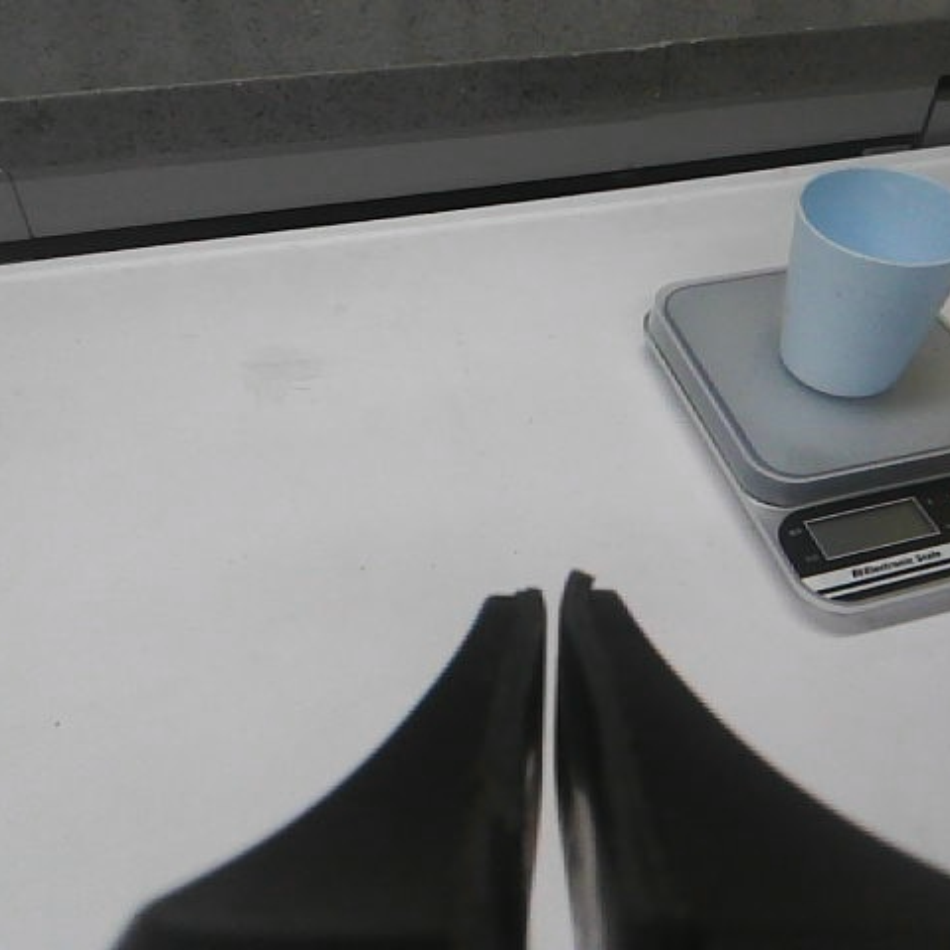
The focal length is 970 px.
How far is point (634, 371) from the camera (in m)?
0.51
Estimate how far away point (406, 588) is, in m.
0.41
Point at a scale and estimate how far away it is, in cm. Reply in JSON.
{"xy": [915, 489], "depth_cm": 43.1}
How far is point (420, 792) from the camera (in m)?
0.07
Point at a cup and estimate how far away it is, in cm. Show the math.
Position in the image: (885, 238)
Opposite edges: (859, 397), (896, 170)
Apparent size = √((896 − 859)² + (397 − 170)²) = 230 px
True size ≈ 10.1 cm
Distance from the camera = focal length × true size ÷ apparent size = 970 × 10.1 ÷ 230 = 42.6 cm
